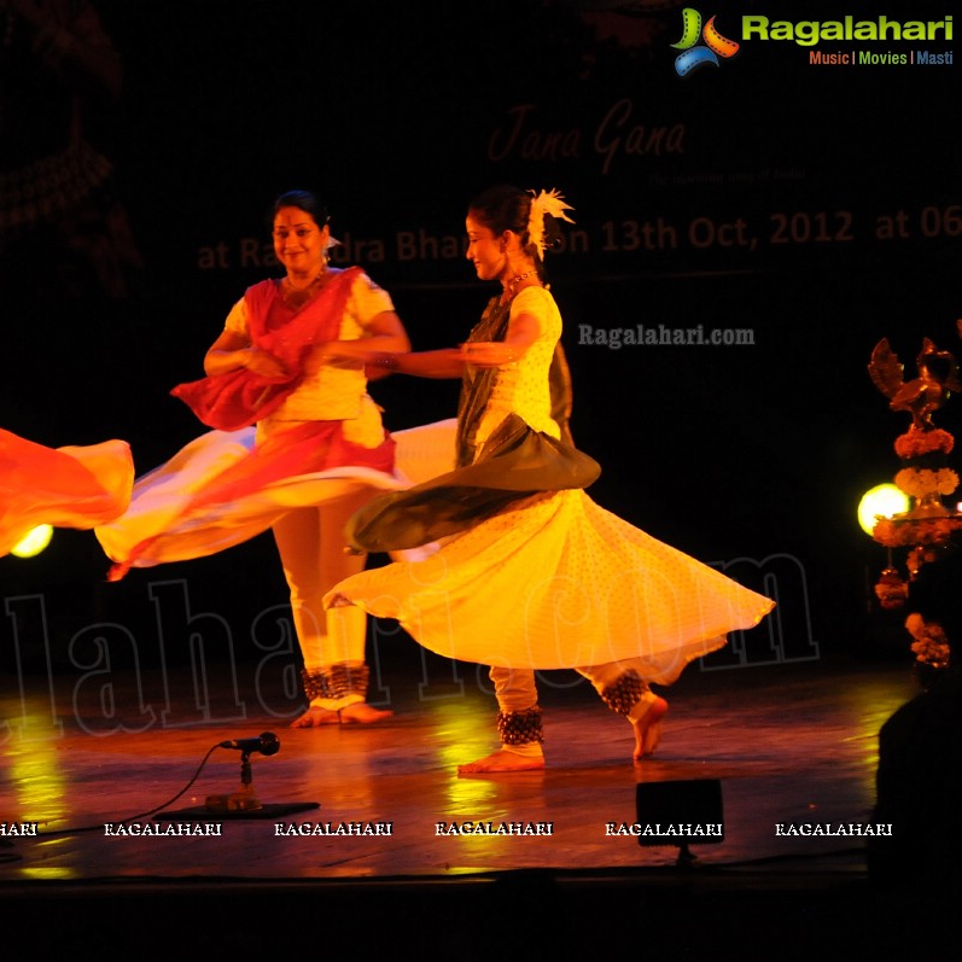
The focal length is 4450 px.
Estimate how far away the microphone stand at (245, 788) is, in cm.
1042.8
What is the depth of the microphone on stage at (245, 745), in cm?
1043.6
